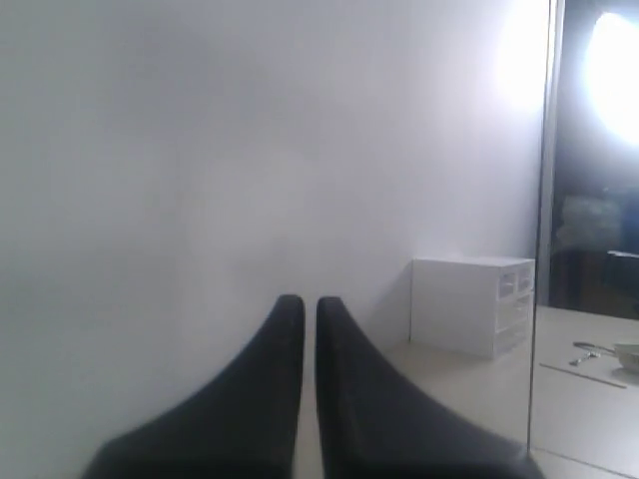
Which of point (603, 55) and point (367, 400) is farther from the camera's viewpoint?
point (603, 55)

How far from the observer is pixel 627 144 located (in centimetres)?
218.3

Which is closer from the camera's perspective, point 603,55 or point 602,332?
point 602,332

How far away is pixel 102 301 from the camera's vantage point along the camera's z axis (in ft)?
2.087

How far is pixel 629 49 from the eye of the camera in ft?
6.858

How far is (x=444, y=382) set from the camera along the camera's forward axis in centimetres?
106.5

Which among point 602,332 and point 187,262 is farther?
point 602,332

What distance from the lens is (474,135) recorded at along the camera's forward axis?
60.27 inches

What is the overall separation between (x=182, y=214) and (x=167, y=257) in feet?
0.218

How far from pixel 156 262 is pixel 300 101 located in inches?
15.42

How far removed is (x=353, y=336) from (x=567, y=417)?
992mm

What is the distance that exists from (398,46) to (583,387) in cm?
85.4

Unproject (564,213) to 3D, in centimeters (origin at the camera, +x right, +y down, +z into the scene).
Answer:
(116.9, -1.9, 234.1)

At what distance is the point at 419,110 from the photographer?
1244 millimetres

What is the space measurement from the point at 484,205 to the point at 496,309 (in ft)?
1.622

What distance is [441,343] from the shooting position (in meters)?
1.333

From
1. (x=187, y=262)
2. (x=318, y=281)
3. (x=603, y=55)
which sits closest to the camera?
(x=187, y=262)

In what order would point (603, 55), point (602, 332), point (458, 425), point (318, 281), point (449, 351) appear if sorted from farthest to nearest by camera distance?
point (603, 55)
point (602, 332)
point (449, 351)
point (318, 281)
point (458, 425)

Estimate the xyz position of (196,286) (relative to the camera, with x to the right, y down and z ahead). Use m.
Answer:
(-0.185, 0.107, 0.752)

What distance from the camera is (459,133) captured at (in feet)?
4.738

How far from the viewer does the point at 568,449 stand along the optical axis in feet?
2.585

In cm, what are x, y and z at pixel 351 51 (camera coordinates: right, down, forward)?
(7.0, -33.6, 100.0)

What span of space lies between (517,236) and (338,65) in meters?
1.283
